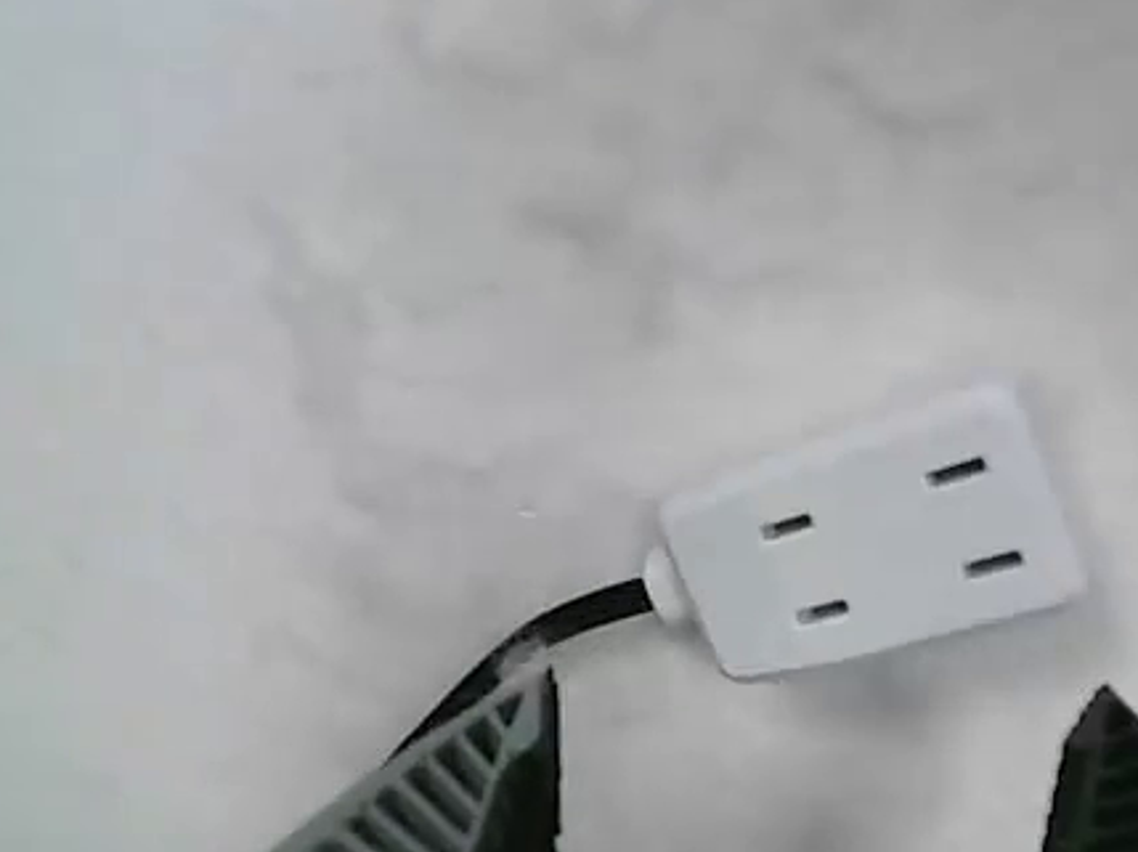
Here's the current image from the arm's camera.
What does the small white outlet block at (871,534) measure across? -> About 2.6 cm
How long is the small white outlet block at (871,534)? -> About 4.7 cm
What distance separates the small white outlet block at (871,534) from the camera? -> About 14.2 cm
